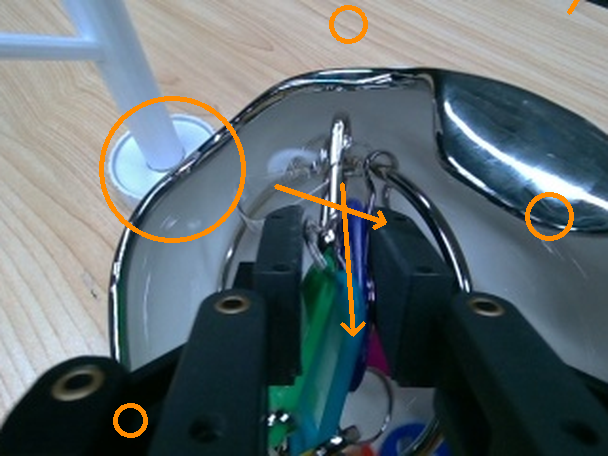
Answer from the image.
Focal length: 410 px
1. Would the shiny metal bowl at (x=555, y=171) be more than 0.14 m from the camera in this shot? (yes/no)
no
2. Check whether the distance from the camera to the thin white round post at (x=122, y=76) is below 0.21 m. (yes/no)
yes
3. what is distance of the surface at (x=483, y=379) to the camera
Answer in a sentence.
The photo places the surface at (x=483, y=379) at a depth of 0.057 m.
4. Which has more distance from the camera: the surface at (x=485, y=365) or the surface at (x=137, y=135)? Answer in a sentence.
When the surface at (x=137, y=135) and the surface at (x=485, y=365) are compared by camera distance, the farther is the surface at (x=137, y=135).
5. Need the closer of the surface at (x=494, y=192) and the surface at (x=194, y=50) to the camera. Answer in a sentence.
In this photo, of the surface at (x=494, y=192) and the surface at (x=194, y=50), the one closer to the camera is the surface at (x=494, y=192).
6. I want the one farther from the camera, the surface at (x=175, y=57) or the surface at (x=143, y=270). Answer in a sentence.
Looking at the surface at (x=175, y=57) and the surface at (x=143, y=270), the one further back is the surface at (x=175, y=57).
